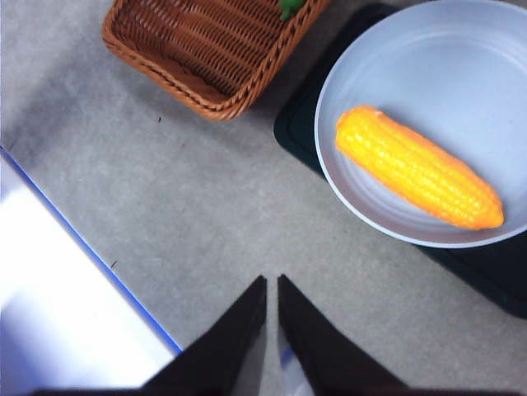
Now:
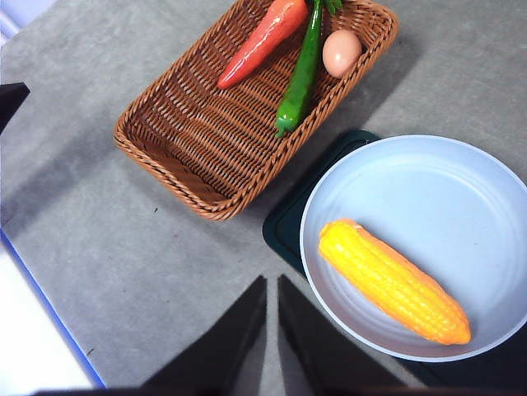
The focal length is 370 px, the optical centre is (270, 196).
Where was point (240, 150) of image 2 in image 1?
[242, 42]
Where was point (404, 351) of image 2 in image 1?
[429, 238]
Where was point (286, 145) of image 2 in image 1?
[293, 25]
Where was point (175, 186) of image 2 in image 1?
[175, 87]
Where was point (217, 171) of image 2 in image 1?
[220, 68]
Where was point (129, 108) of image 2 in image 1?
[115, 4]
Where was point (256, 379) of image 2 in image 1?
on the gripper
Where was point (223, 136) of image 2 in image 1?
[222, 28]
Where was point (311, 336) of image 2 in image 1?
on the gripper
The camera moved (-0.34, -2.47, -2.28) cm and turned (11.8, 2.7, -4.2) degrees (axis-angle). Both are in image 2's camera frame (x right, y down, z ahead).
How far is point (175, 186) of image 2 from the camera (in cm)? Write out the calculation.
Match in image 1: (175, 87)
Lens distortion: small
With the camera's turn undone = (175, 87) rotated by (-11.8, -2.7, 4.2) degrees = (166, 158)
Shift in y = 158 − 186 = -28 px
Pixels from centre = 158 − 196 = -38 px
Depth = (focal length × move down − pixels from centre × move ahead) ÷ shift = (370 × (-2.47) − (-38) × (-2.28)) ÷ (-28) = (-913.9 − 86.64) ÷ (-28) = -1000.54 ÷ (-28) = 35.7 cm
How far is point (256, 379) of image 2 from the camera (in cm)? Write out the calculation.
Match in image 1: it moves with the camera, so can't triangulate
Depth by eye ≈ 9.6 cm
